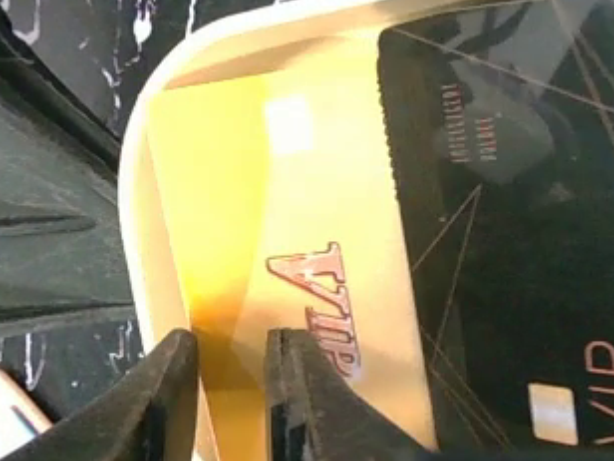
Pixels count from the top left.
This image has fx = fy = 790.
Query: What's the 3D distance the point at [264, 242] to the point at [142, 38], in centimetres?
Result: 8.1 centimeters
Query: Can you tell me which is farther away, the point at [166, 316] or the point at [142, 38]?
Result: the point at [142, 38]
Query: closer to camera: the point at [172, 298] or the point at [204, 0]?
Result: the point at [172, 298]
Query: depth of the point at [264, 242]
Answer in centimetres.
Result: 15.5 centimeters
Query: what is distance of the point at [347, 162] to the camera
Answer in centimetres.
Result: 14.9 centimeters
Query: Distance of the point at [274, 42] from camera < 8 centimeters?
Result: no
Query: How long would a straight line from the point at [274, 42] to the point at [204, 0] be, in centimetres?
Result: 6.2 centimeters
